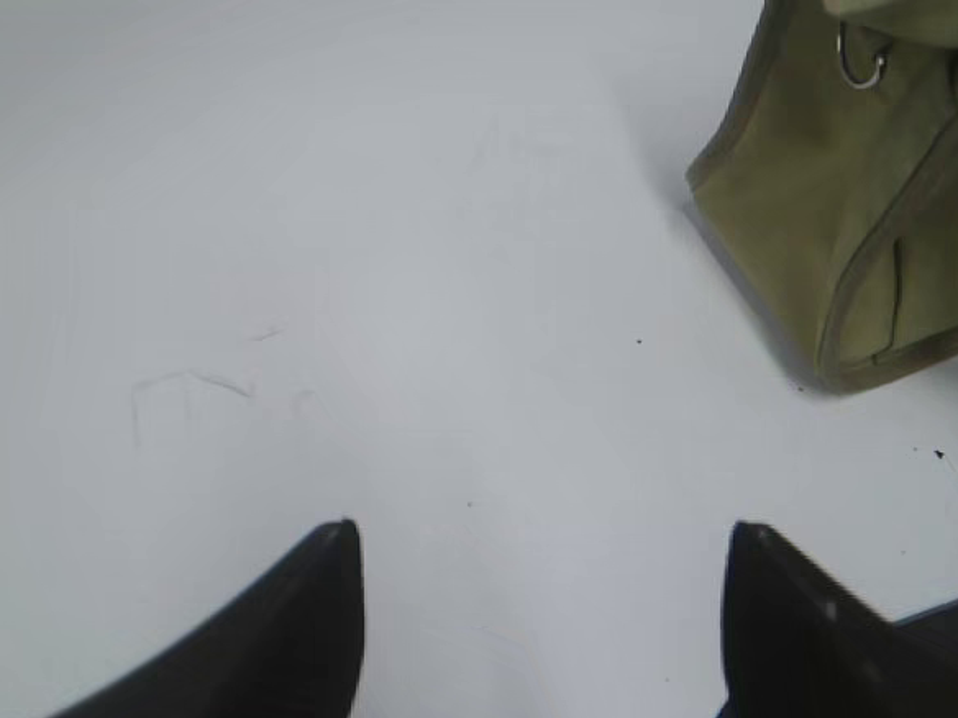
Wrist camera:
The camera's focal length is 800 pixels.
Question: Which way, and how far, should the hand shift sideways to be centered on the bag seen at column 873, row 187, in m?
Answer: From here, 0.140 m to the right.

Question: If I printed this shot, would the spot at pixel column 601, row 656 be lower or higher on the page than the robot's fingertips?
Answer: The spot at pixel column 601, row 656 is lower in the shot.

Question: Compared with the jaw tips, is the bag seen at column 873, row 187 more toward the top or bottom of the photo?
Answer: The bag seen at column 873, row 187 is nearer the top of the photo than the jaw tips.

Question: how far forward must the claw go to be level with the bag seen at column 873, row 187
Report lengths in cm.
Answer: 23.9 cm.

